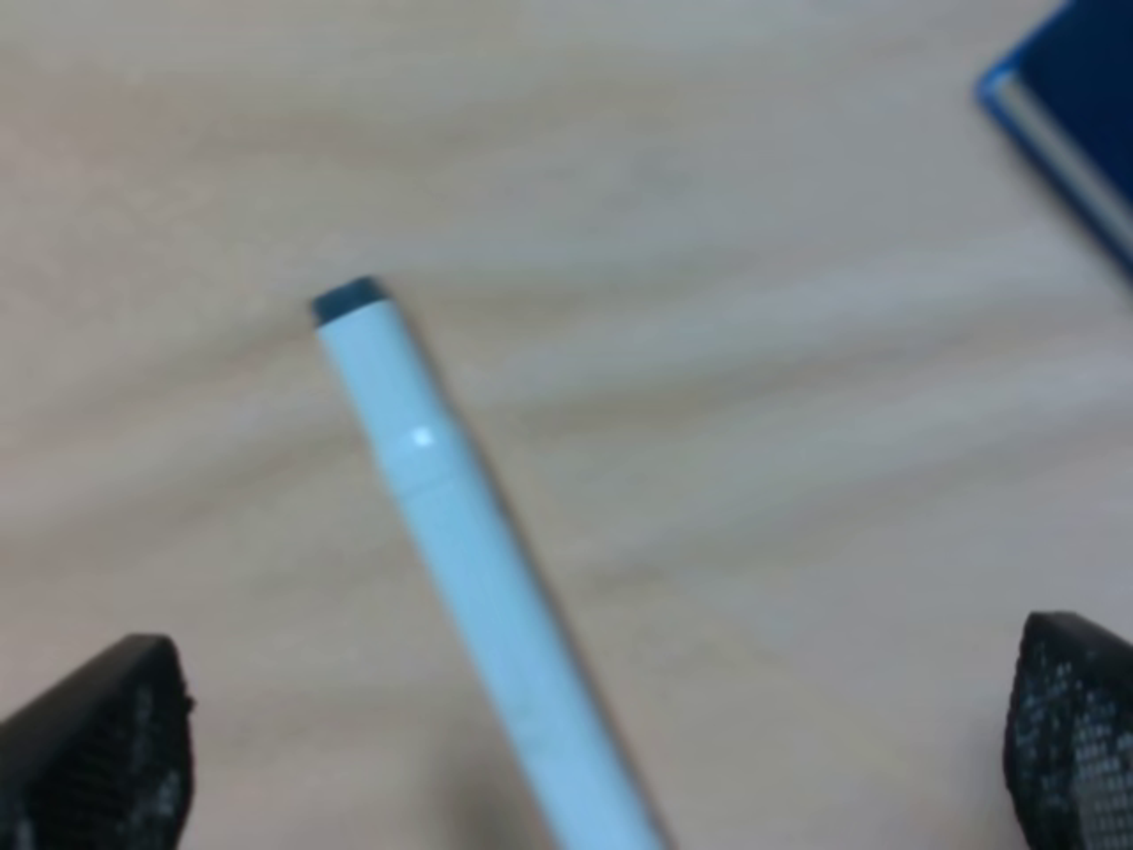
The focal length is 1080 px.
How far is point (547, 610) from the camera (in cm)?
19.6
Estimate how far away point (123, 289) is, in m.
0.199
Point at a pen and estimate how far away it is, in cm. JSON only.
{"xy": [569, 751], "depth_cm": 18.8}
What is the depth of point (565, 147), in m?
0.195
